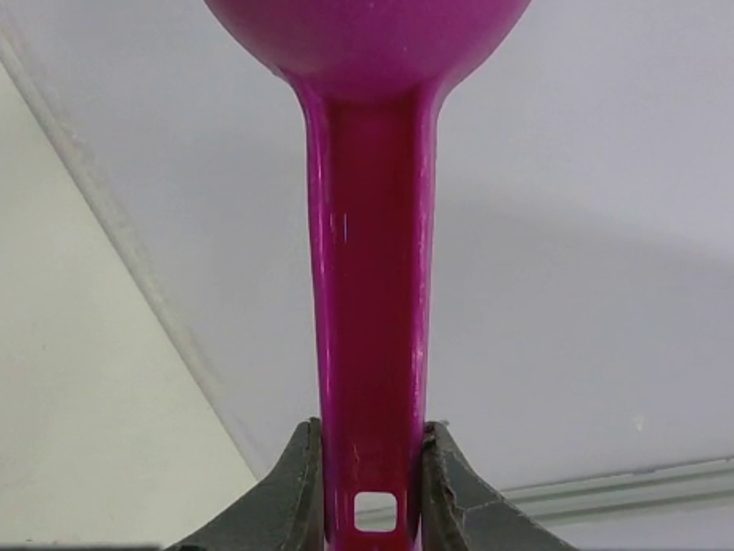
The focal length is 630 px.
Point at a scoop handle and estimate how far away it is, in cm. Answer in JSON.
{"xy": [370, 150], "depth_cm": 10.1}
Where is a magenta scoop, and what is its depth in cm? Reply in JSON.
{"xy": [370, 51], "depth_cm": 8.9}
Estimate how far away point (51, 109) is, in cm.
55.8
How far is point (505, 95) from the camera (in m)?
0.483
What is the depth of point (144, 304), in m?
0.639
